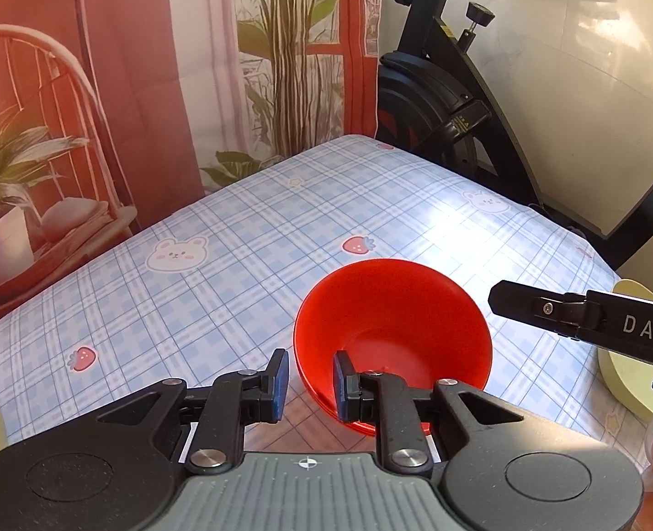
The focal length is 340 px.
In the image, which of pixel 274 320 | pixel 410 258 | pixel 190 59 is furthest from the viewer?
pixel 190 59

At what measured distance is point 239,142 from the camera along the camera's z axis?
499mm

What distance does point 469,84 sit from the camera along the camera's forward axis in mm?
563

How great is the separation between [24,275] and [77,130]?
0.209m

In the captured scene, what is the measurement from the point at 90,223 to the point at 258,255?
279 millimetres

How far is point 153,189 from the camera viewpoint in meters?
0.443

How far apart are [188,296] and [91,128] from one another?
0.262 meters

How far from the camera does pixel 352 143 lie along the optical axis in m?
0.468

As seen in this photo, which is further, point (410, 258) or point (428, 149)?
point (428, 149)

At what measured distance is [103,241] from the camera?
415mm

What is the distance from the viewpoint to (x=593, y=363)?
222mm

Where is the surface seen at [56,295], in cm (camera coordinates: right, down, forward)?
(-28.3, 3.0, 27.6)

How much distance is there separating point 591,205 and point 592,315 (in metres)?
0.821

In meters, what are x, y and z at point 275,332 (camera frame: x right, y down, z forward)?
(-0.038, 0.051, 0.252)

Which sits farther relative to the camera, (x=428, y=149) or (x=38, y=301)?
(x=428, y=149)

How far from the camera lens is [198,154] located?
462 mm

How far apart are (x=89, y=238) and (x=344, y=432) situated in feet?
1.382

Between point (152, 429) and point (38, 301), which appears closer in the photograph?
point (152, 429)

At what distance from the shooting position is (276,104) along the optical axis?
49.4 centimetres

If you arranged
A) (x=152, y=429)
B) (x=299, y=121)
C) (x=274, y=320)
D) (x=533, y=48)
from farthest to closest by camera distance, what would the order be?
(x=533, y=48), (x=299, y=121), (x=274, y=320), (x=152, y=429)

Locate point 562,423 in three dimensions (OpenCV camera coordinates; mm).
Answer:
(181, 116, 191)

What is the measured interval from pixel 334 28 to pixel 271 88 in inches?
6.13

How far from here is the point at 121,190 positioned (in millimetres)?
405
